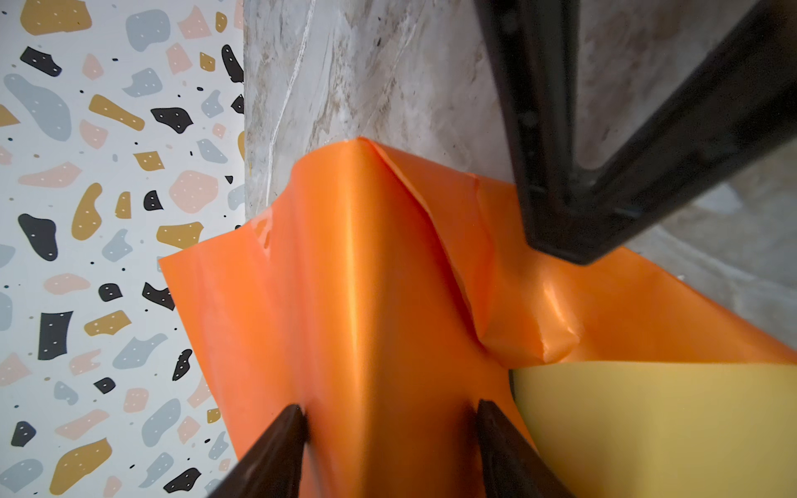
Input: whats the distance gripper tips -> the bright orange wrapping paper at pixel (369, 305)
A: 0.108 meters
B: 0.232 meters
C: 0.050 meters
Output: C: 0.050 meters
